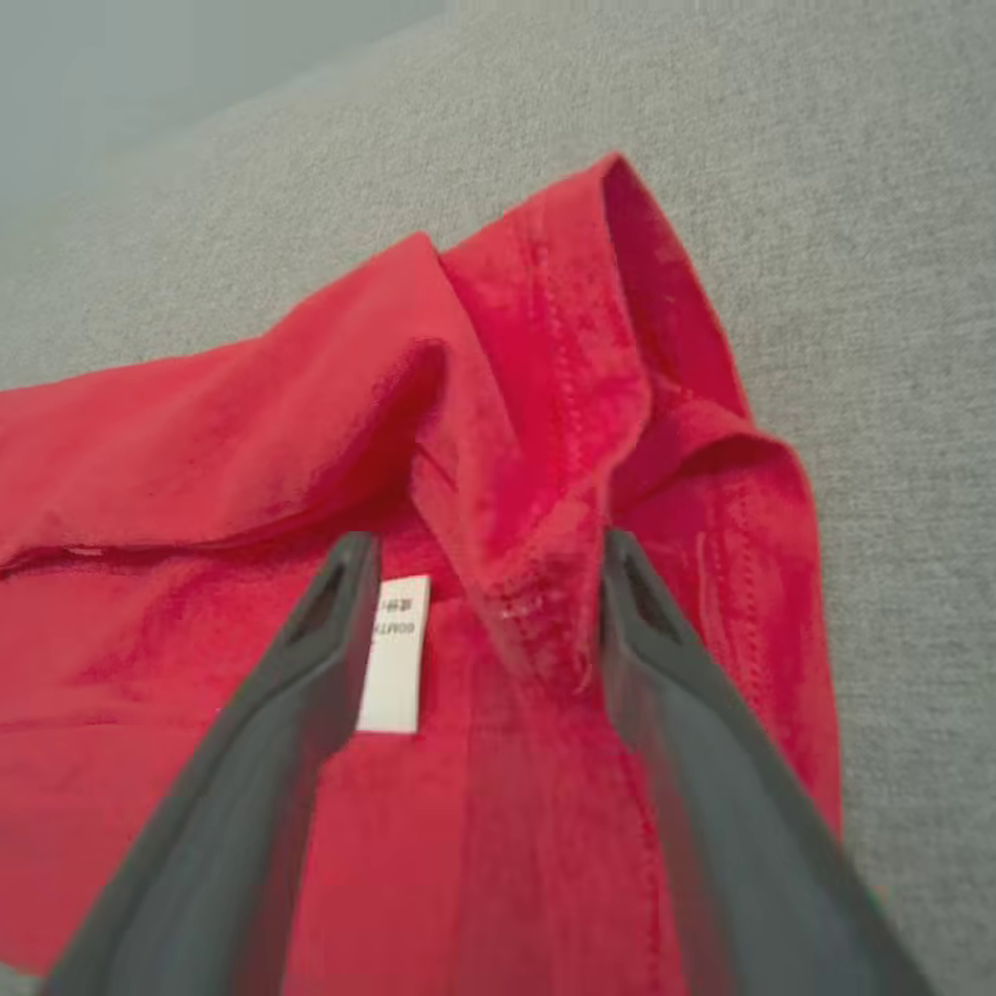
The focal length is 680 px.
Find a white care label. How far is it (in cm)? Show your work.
Pixel: (400, 620)
Edge pixels: (386, 732), (400, 579)
Size in the image = sqrt((400 - 386)**2 + (732 - 579)**2) = 154 px
Real size ~ 3.0 cm
Distance from the camera = focal length * real size / size in the image = 680 * 3.0 / 154 = 13.2 cm
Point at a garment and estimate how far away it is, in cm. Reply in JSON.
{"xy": [13, 585], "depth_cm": 22.3}
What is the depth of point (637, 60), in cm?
22.1
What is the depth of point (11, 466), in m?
0.232
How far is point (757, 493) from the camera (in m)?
0.126
